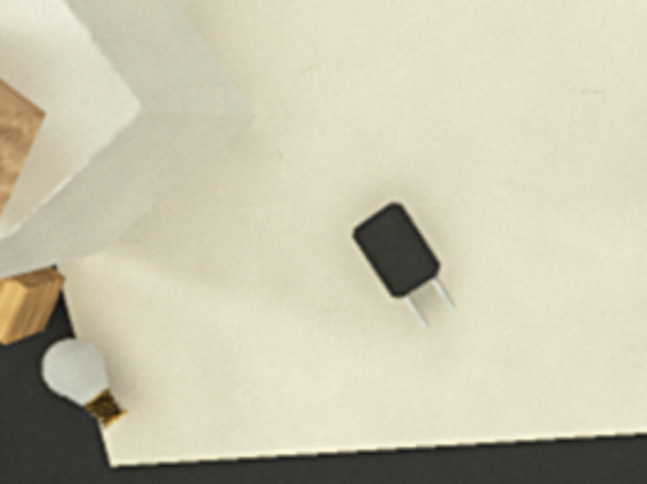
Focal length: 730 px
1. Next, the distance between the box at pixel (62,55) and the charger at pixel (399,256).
The distance from the box at pixel (62,55) to the charger at pixel (399,256) is 128 millimetres.
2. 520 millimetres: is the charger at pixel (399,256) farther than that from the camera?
nope
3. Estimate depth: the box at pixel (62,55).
The box at pixel (62,55) sits 220 millimetres from the camera.
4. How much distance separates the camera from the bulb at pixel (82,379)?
In this image, the depth of the bulb at pixel (82,379) is roughly 316 millimetres.
